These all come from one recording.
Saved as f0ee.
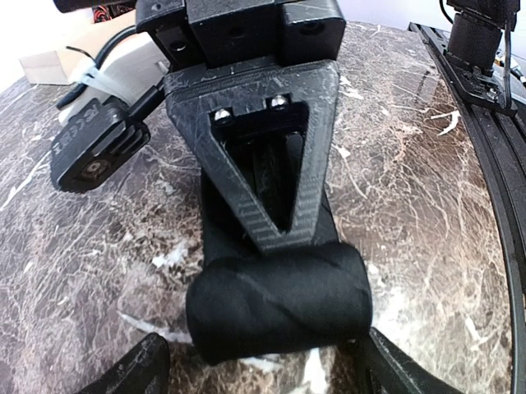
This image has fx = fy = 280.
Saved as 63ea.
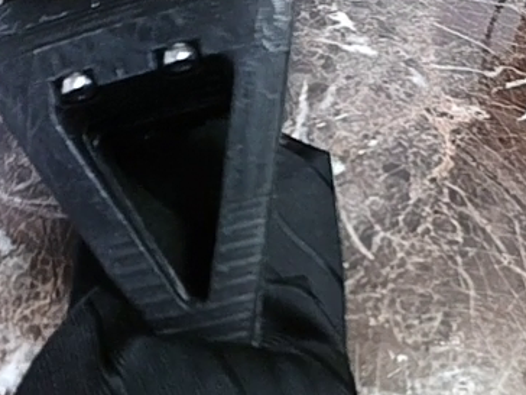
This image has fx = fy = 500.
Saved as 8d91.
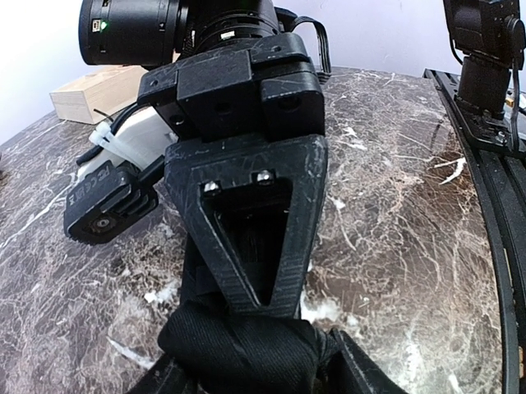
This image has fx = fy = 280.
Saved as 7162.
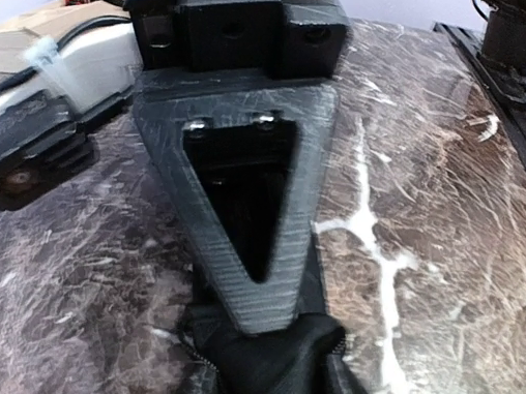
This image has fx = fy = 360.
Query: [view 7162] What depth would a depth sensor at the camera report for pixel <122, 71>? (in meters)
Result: around 0.122 meters
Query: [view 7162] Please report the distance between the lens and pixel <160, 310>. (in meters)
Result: around 0.124 meters
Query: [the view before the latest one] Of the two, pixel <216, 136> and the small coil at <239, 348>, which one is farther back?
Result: pixel <216, 136>
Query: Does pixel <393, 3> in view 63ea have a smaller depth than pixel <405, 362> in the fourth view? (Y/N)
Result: N
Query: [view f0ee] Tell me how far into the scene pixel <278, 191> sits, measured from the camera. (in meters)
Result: around 0.125 meters
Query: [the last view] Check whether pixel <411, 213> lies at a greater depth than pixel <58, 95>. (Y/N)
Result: Y
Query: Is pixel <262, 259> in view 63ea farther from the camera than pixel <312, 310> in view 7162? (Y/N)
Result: N
